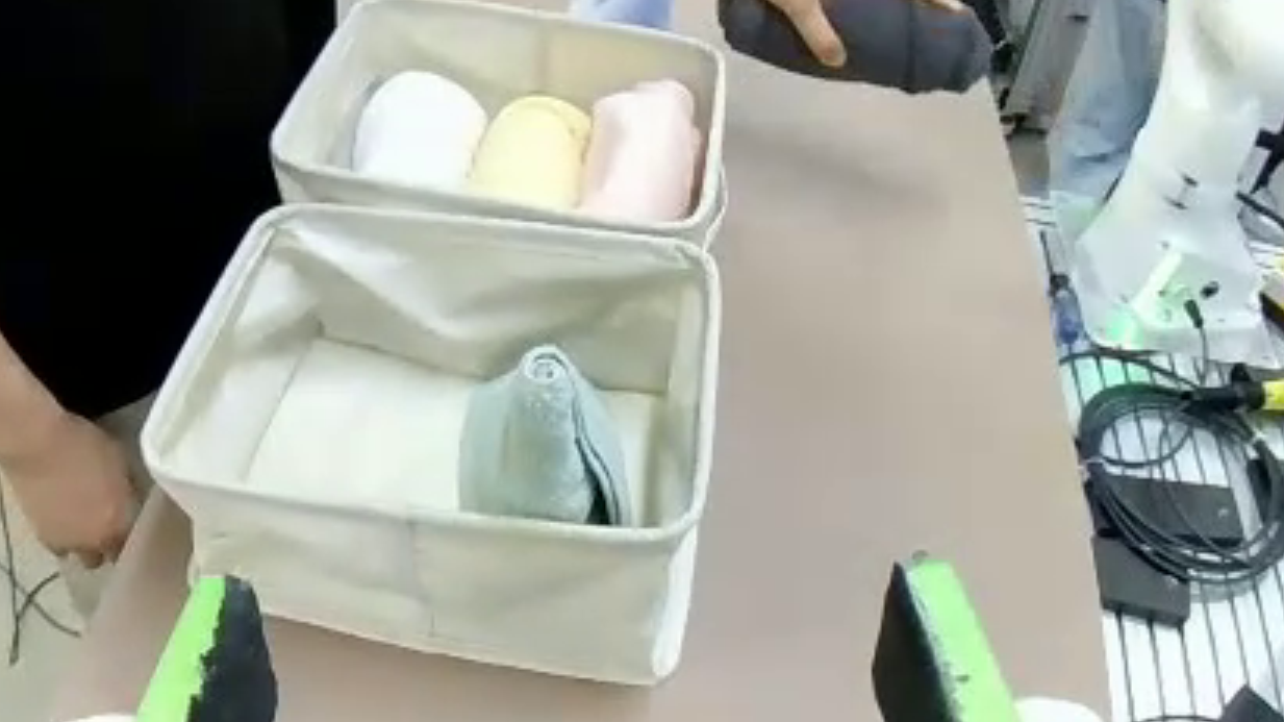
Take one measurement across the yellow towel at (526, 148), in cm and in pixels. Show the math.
Physical span: about 7.4 cm
Endpoints: (483, 140), (581, 158)
Span in the image = sqrt((581 - 483)^2 + (158 - 140)^2) = 100 px
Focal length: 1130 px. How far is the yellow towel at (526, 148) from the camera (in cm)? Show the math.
Depth = focal length * physical span / span in the image = 1130 * 7.4 / 100 = 83.6 cm
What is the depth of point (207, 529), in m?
0.568
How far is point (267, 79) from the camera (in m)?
0.761
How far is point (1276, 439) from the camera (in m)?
0.927
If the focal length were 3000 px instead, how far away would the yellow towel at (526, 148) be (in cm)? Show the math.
Depth = focal length * physical span / span in the image = 3000 * 7.4 / 100 = 222.0 cm
